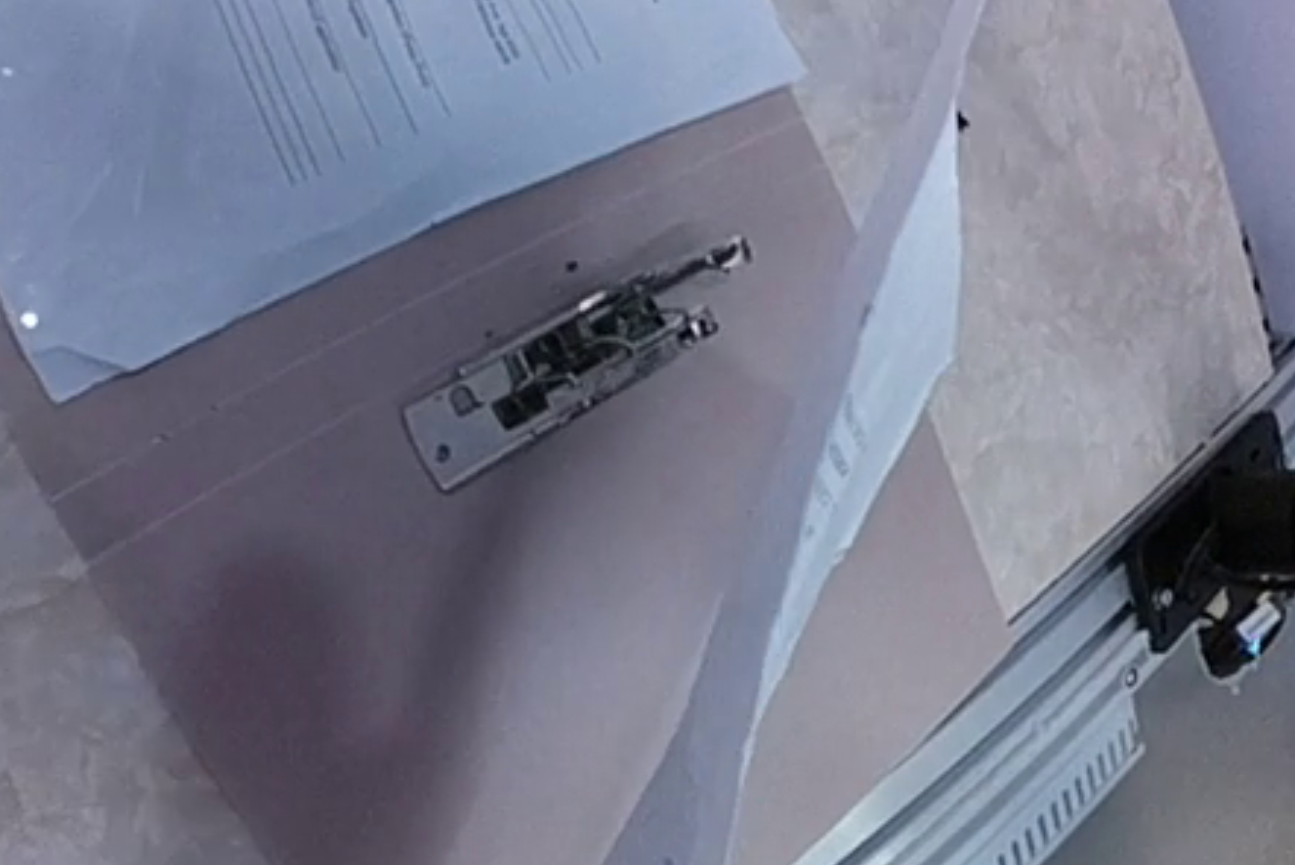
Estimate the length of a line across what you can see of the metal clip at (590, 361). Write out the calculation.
Actual span: about 3.4 cm
Opposite edges: (561, 311), (611, 397)
Apparent span = sqrt((611 - 561)^2 + (397 - 311)^2) = 99 px
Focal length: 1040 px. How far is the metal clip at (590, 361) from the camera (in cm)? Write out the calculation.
Depth = focal length * actual span / apparent span = 1040 * 3.4 / 99 = 35.7 cm
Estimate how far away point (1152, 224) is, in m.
0.547
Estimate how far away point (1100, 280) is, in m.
0.511
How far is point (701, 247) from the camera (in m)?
0.372
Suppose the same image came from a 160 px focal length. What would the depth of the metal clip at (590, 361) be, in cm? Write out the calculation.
Depth = focal length * actual span / apparent span = 160 * 3.4 / 99 = 5.5 cm
